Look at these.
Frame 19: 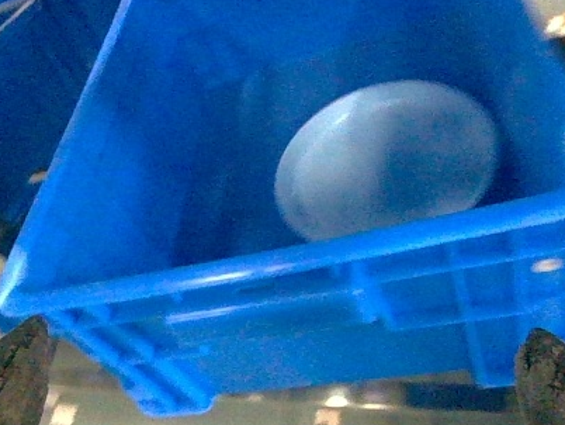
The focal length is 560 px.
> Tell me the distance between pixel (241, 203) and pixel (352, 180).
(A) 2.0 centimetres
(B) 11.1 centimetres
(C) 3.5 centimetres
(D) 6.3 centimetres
B
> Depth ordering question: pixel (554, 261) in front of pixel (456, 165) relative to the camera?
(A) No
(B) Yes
B
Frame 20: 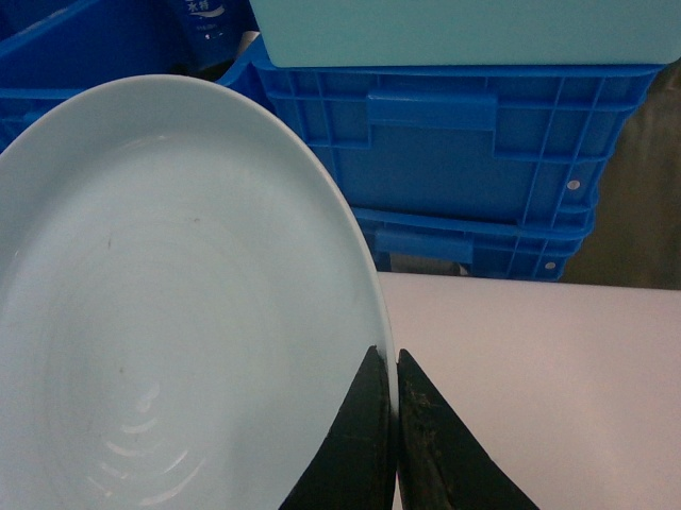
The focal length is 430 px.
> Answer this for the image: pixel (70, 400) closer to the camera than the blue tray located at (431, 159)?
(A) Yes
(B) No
A
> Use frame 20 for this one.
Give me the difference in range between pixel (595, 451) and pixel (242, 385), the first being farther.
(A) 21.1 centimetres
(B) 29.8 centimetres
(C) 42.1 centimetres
A
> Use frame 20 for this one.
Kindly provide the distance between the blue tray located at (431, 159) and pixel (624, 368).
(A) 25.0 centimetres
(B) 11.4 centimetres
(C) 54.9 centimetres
A
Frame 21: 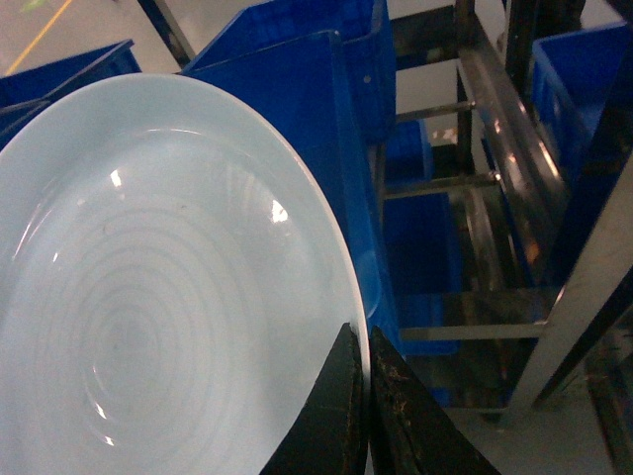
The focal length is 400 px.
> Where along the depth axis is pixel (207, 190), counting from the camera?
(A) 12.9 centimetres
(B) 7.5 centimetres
A
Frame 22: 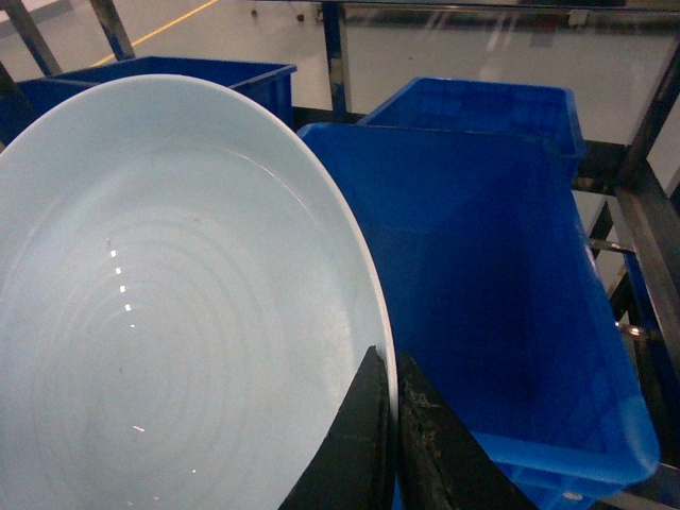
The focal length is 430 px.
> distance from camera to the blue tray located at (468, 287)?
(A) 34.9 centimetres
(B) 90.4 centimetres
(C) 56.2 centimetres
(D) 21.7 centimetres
C
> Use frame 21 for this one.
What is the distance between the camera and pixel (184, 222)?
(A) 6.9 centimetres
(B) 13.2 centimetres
B
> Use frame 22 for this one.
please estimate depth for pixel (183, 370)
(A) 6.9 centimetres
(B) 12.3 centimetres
B
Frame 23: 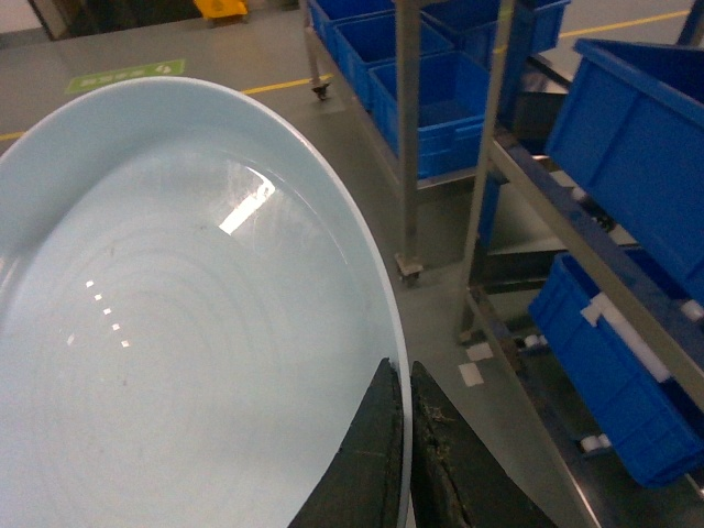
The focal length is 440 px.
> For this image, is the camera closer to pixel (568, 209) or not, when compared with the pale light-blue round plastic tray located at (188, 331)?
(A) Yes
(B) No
B
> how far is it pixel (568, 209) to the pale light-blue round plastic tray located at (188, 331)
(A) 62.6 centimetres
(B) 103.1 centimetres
A
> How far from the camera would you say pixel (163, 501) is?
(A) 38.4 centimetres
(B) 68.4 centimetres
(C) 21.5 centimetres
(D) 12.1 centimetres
D
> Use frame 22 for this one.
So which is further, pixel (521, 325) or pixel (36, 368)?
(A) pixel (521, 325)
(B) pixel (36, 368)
A
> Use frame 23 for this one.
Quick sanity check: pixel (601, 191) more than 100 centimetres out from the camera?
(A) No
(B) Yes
A
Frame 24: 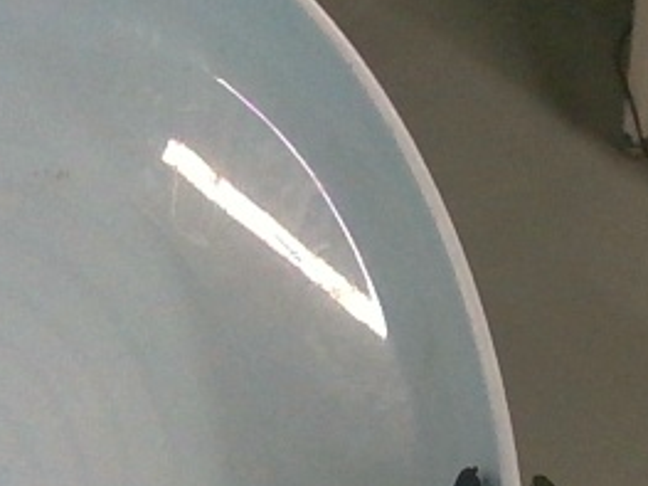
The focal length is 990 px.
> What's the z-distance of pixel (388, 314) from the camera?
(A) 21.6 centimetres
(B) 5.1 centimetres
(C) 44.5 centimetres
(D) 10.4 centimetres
D
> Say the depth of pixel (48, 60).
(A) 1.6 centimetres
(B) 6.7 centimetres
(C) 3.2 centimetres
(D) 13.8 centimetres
D
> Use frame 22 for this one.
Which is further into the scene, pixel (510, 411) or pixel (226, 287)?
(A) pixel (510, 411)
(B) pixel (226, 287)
A
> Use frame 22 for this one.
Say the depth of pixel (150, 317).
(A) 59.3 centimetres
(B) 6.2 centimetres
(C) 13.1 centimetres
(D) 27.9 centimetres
C
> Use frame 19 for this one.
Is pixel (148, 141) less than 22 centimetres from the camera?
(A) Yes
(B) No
B
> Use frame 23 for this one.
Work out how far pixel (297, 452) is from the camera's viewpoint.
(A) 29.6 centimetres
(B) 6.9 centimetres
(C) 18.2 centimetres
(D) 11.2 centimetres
D
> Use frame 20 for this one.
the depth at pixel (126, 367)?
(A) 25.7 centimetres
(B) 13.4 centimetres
B
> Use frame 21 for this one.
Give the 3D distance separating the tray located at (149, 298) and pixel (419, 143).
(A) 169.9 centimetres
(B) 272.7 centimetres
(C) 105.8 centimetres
C
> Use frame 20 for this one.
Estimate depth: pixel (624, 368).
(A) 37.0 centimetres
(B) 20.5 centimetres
A
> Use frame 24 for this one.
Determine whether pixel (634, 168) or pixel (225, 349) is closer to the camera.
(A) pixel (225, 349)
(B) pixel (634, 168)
A
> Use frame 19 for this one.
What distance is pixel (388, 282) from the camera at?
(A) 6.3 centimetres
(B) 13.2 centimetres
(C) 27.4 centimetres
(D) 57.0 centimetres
C
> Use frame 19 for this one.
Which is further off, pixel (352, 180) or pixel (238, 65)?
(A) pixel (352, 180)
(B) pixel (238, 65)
B
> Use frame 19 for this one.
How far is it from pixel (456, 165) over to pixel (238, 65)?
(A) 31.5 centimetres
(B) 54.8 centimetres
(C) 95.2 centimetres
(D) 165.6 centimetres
A
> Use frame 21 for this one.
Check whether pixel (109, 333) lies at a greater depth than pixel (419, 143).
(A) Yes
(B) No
B
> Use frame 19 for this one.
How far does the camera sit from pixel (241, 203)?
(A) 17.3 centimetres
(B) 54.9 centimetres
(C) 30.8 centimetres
B
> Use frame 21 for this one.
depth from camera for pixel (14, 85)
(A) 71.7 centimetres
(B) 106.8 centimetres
B
